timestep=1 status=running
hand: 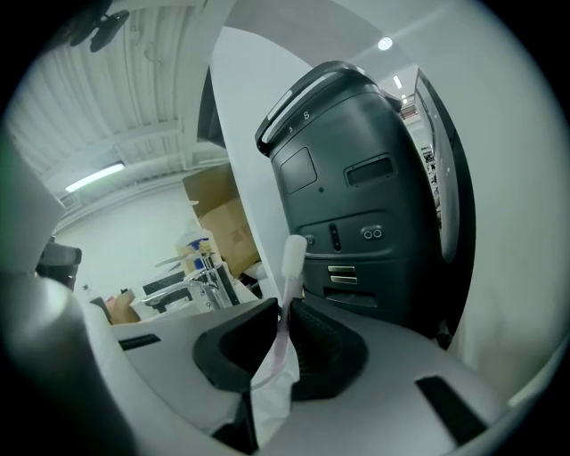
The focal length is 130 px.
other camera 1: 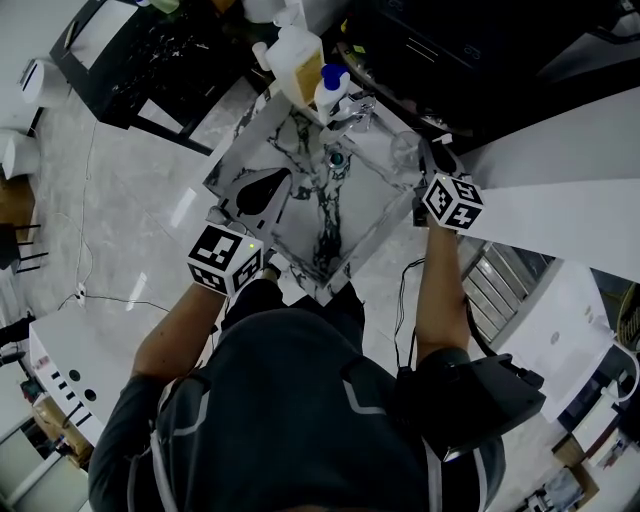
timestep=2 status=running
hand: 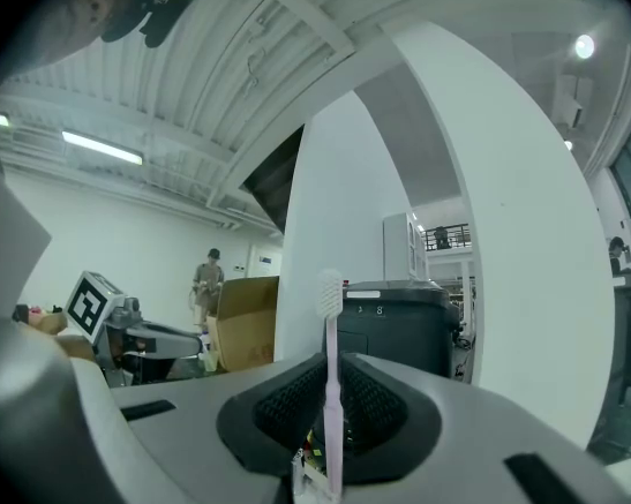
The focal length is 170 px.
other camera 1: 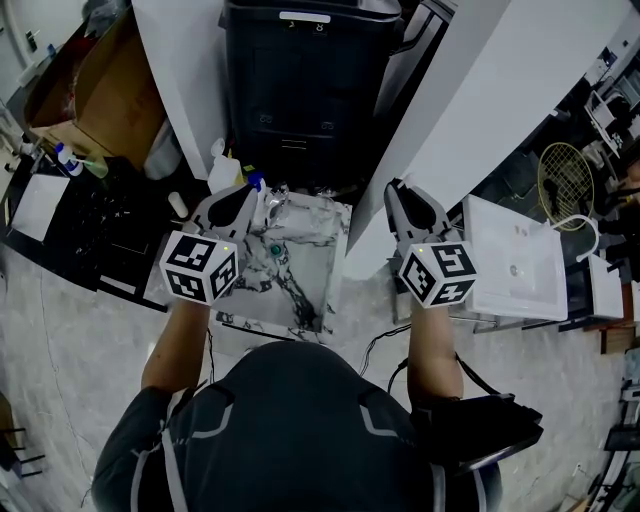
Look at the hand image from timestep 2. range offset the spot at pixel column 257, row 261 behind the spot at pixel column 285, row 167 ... 185cm.
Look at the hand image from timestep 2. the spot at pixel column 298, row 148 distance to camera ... 171cm.
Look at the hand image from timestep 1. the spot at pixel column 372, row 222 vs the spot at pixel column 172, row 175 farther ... The spot at pixel column 172, row 175.
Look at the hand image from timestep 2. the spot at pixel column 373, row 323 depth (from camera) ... 58cm.
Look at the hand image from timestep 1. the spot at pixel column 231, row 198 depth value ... 89cm.
